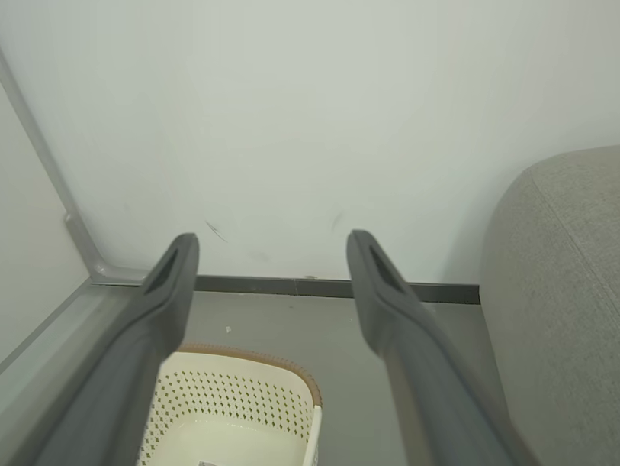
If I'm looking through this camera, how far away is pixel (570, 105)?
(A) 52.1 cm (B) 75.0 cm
(A)
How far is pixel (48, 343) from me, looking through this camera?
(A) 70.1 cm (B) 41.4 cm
(A)
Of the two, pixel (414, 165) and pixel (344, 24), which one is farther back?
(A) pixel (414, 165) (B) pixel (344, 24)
(A)
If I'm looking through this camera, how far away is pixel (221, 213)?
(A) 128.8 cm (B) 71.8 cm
(B)
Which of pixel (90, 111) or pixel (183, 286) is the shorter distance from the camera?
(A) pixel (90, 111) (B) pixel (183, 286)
(B)
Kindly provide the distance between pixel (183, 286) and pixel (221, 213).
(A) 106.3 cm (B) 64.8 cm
(B)
